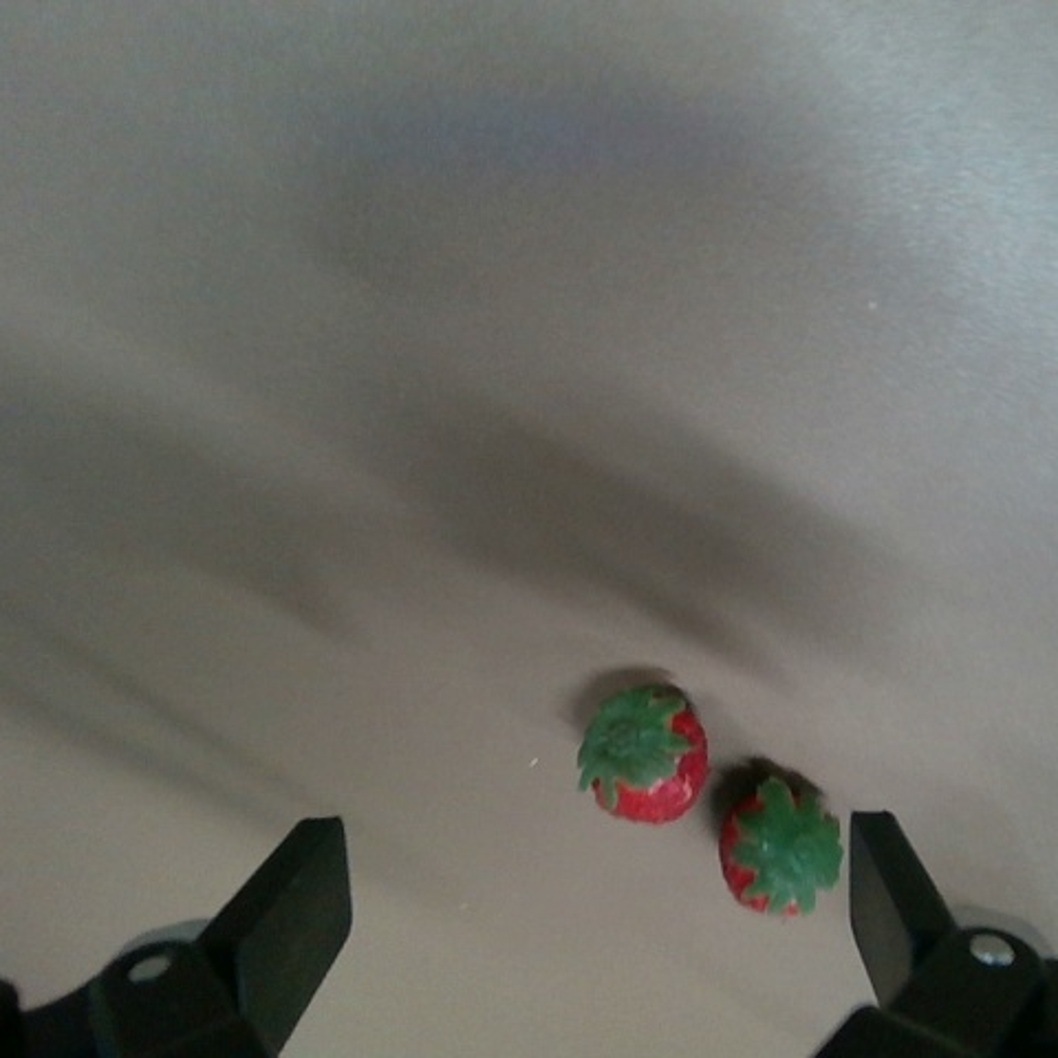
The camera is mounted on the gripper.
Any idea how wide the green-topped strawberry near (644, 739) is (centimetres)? To fit around the green-topped strawberry near (644, 739), the fingers should spread 3.1 centimetres.
